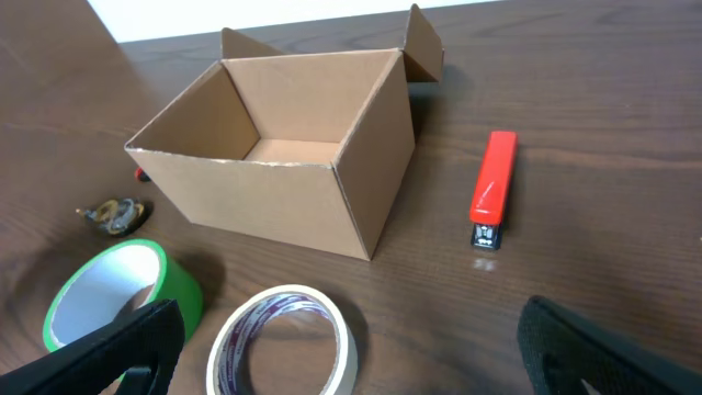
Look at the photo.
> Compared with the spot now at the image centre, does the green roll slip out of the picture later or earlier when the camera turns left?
later
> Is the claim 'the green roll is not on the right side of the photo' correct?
yes
